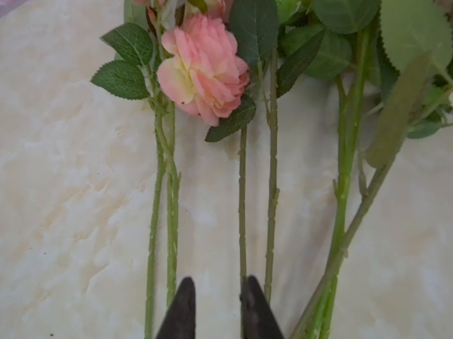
the green stem @ [274, 62] offset from fingertips	4 cm to the right, 4 cm up, 13 cm forward
